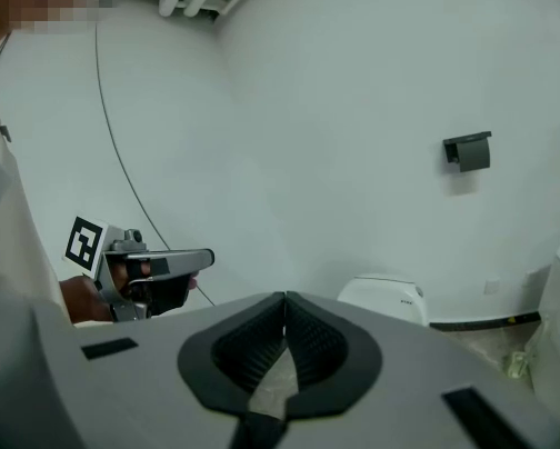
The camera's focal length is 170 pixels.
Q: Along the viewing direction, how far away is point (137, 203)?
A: 56.7 centimetres
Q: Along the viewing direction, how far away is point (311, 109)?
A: 73.1 centimetres
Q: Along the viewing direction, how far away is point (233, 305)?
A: 8.9 centimetres
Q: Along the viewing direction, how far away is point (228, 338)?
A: 6.3 centimetres
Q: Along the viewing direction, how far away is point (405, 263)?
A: 73.9 centimetres
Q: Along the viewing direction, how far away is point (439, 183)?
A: 53.0 centimetres
